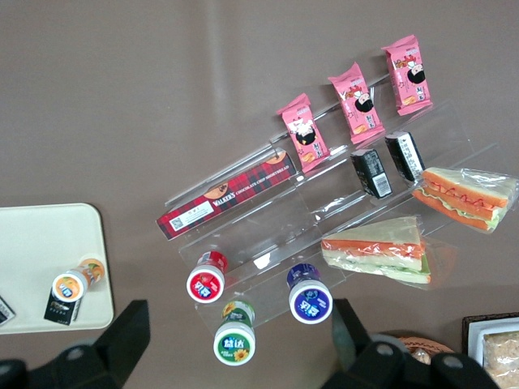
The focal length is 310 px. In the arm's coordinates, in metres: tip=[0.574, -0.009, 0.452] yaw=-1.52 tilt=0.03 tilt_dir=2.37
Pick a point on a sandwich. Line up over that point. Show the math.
Sandwich: pixel (474, 198)
Going straight down, the gripper lands at: (263, 188)
Offset right in the image ≈ 0.260 m
Offset up in the image ≈ 0.012 m, ignoring height (the point only appears below the landing spot because of the viewpoint)
Image right, in the arm's axes = (cos(yaw), sin(yaw)) = (cos(-1.52), sin(-1.52)) = (0.051, -0.999)
Image up, in the arm's axes = (-sin(yaw), cos(yaw)) = (0.999, 0.051)
Move = offset right · image right + offset up · image up = 0.260 · (0.051, -0.999) + 0.012 · (0.999, 0.051) = (0.025, -0.259) m
Target = tip + move = (0.574, -0.009) + (0.025, -0.259) = (0.599, -0.268) m
Length of the move = √(0.025² + (-0.259)²) = 0.260 m
Lined up before the move (within 0.02 m)? 0.260 ≥ 0.02, so no
